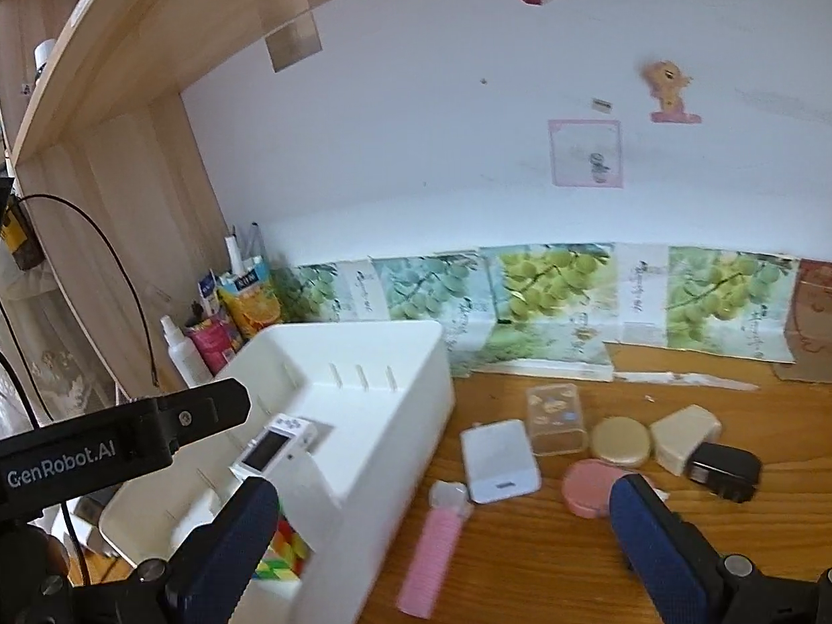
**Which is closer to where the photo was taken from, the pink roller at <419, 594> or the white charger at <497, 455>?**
That's the pink roller.

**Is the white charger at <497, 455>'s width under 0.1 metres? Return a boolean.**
true

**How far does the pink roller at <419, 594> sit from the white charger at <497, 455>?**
approx 12.4 centimetres

